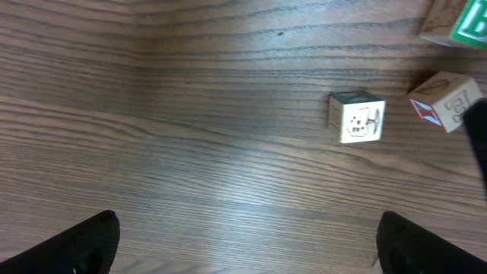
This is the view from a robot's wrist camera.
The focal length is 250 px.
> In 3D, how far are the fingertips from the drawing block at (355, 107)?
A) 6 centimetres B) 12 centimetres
B
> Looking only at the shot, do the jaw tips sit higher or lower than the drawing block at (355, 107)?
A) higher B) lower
B
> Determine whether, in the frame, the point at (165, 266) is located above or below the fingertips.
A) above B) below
B
